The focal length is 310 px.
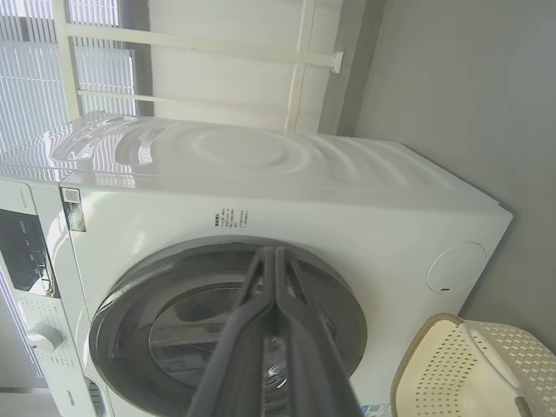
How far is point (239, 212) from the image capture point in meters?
0.428

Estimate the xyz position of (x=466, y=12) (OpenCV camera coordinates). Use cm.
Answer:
(40.5, -42.1, 65.5)

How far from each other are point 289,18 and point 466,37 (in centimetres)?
59.8

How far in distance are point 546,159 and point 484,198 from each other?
103 millimetres

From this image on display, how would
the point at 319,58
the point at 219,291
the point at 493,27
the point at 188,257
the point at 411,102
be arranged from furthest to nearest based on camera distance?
the point at 319,58 → the point at 411,102 → the point at 493,27 → the point at 219,291 → the point at 188,257

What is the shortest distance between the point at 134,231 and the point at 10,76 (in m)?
1.103

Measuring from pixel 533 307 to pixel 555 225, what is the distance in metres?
0.129

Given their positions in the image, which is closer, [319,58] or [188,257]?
[188,257]

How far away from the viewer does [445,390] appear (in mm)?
568

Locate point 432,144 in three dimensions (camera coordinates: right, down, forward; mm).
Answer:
(367, -151, 740)

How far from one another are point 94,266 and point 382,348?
530mm

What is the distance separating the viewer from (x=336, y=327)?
0.492m

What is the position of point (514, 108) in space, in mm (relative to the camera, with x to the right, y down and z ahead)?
(403, -170, 528)

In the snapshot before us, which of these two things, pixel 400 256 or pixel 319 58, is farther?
pixel 319 58

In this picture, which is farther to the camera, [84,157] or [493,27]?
[493,27]

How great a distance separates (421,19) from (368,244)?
2.254ft

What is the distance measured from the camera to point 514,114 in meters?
0.527

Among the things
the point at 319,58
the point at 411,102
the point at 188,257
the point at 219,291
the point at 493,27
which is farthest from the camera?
the point at 319,58

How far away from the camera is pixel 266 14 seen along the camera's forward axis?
1.024m

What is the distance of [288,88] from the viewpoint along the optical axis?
1.138m

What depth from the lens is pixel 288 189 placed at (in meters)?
0.454

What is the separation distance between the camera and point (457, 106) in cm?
67.3

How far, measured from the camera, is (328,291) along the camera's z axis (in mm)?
459
